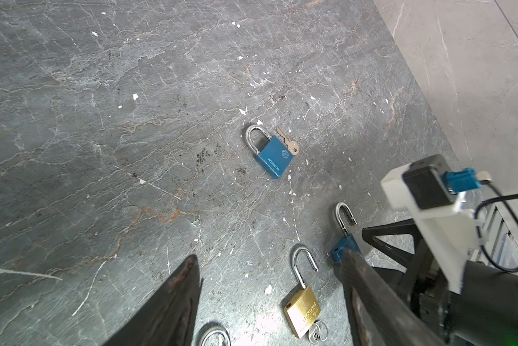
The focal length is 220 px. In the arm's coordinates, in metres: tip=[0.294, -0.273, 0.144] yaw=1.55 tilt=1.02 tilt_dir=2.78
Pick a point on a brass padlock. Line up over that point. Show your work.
Brass padlock: pixel (303, 307)
Going straight down, the gripper lands at: (202, 267)
Error right in the picture: about 0.103 m
Error up in the picture: about -0.035 m
Picture right, in the arm's axes = (cos(yaw), sin(yaw)) = (cos(1.55), sin(1.55)) = (0.021, 1.000)
Picture up, in the arm's axes = (-sin(yaw), cos(yaw)) = (-1.000, 0.021)
Move = error right * picture right + error up * picture up = 0.103 * (0.021, 1.000) + (-0.035) * (-1.000, 0.021) = (0.037, 0.102) m
Target = tip + move = (0.294, -0.273) + (0.037, 0.102) = (0.331, -0.171) m
Distance to move = sqrt(0.037^2 + 0.102^2) = 0.109 m
Lined up before moving (within 0.02 m)? 0.109 >= 0.02, so no
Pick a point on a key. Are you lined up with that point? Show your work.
Key: pixel (292, 146)
Going straight down, the gripper lands at: (202, 267)
Error right in the picture: about 0.097 m
Error up in the picture: about 0.131 m
Picture right, in the arm's axes = (cos(yaw), sin(yaw)) = (cos(1.55), sin(1.55)) = (0.021, 1.000)
Picture up, in the arm's axes = (-sin(yaw), cos(yaw)) = (-1.000, 0.021)
Move = error right * picture right + error up * picture up = 0.097 * (0.021, 1.000) + 0.131 * (-1.000, 0.021) = (-0.129, 0.100) m
Target = tip + move = (0.294, -0.273) + (-0.129, 0.100) = (0.165, -0.173) m
Distance to move = sqrt((-0.129)^2 + 0.100^2) = 0.163 m
Lined up (within 0.02 m)? 0.163 >= 0.02, so no
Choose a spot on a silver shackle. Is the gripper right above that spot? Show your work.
Silver shackle: pixel (299, 248)
Going straight down, the gripper lands at: (202, 267)
Error right in the picture: about 0.102 m
Error up in the picture: about 0.015 m
Picture right, in the arm's axes = (cos(yaw), sin(yaw)) = (cos(1.55), sin(1.55)) = (0.021, 1.000)
Picture up, in the arm's axes = (-sin(yaw), cos(yaw)) = (-1.000, 0.021)
Move = error right * picture right + error up * picture up = 0.102 * (0.021, 1.000) + 0.015 * (-1.000, 0.021) = (-0.013, 0.102) m
Target = tip + move = (0.294, -0.273) + (-0.013, 0.102) = (0.281, -0.171) m
Distance to move = sqrt((-0.013)^2 + 0.102^2) = 0.103 m
Lined up (within 0.02 m)? 0.103 >= 0.02, so no
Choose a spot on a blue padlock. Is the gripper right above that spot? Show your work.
Blue padlock: pixel (275, 158)
Going straight down, the gripper lands at: (202, 267)
Error right in the picture: about 0.065 m
Error up in the picture: about 0.103 m
Picture right, in the arm's axes = (cos(yaw), sin(yaw)) = (cos(1.55), sin(1.55)) = (0.021, 1.000)
Picture up, in the arm's axes = (-sin(yaw), cos(yaw)) = (-1.000, 0.021)
Move = error right * picture right + error up * picture up = 0.065 * (0.021, 1.000) + 0.103 * (-1.000, 0.021) = (-0.102, 0.067) m
Target = tip + move = (0.294, -0.273) + (-0.102, 0.067) = (0.192, -0.206) m
Distance to move = sqrt((-0.102)^2 + 0.067^2) = 0.122 m
Lined up (within 0.02 m)? 0.122 >= 0.02, so no
